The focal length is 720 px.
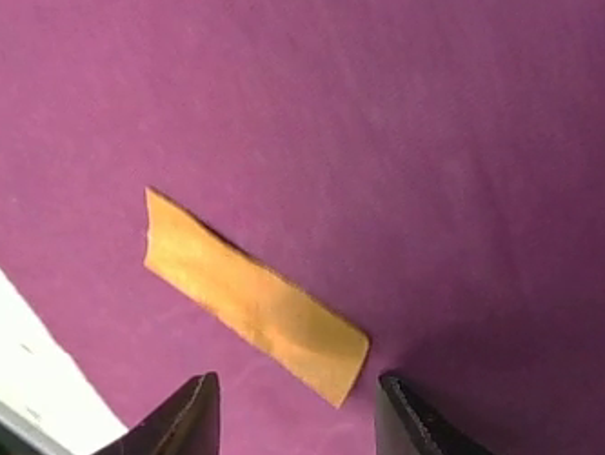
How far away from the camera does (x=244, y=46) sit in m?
0.11

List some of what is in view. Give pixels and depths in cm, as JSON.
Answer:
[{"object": "orange strip", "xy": [255, 297], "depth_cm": 14.9}]

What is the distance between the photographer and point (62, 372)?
30.6cm

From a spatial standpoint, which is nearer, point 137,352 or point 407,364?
point 407,364

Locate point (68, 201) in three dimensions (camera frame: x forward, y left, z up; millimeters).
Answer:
(178, 58, 6)

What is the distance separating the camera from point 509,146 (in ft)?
0.29

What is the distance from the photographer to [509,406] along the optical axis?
120 millimetres

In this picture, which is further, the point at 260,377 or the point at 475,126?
the point at 260,377

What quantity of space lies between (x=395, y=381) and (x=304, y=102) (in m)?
0.06

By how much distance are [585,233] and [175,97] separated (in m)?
0.07

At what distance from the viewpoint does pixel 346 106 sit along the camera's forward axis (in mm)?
101

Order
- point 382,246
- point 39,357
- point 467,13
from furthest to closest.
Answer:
point 39,357 > point 382,246 > point 467,13

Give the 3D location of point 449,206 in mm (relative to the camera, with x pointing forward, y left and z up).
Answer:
(100, -20, 3)

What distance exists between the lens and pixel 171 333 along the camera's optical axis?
191 mm

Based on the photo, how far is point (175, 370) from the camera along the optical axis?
8.15 inches

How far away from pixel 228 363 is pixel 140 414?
9.5 centimetres

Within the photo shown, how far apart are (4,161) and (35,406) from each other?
0.26 m

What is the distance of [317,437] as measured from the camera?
0.577ft
